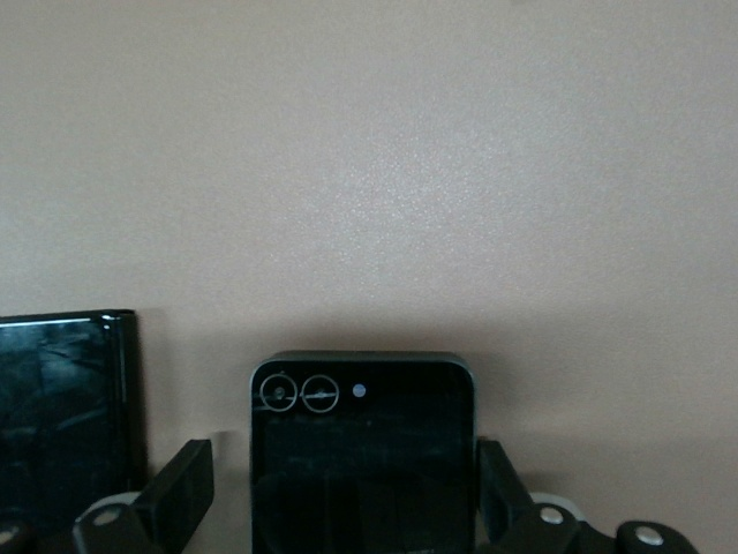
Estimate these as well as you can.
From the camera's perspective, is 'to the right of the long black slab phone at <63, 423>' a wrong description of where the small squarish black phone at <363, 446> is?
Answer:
no
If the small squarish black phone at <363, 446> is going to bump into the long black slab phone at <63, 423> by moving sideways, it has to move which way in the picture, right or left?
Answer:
left
